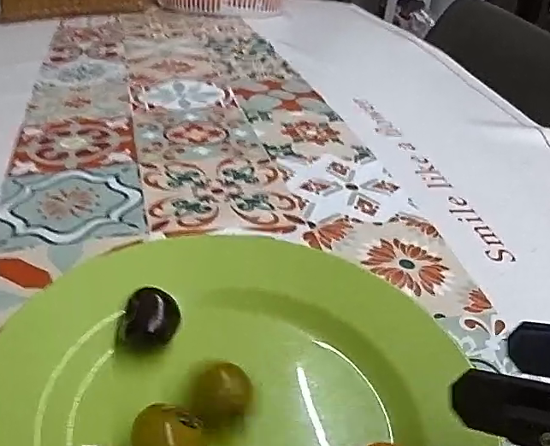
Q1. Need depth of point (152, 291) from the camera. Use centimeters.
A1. Around 22.8 cm

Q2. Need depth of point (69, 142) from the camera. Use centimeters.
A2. Around 40.5 cm

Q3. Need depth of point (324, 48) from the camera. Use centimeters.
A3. Around 72.5 cm

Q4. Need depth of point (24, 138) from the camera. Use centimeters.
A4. Around 40.8 cm

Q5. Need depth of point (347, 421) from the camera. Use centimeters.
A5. Around 21.1 cm

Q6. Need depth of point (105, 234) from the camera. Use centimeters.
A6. Around 30.5 cm

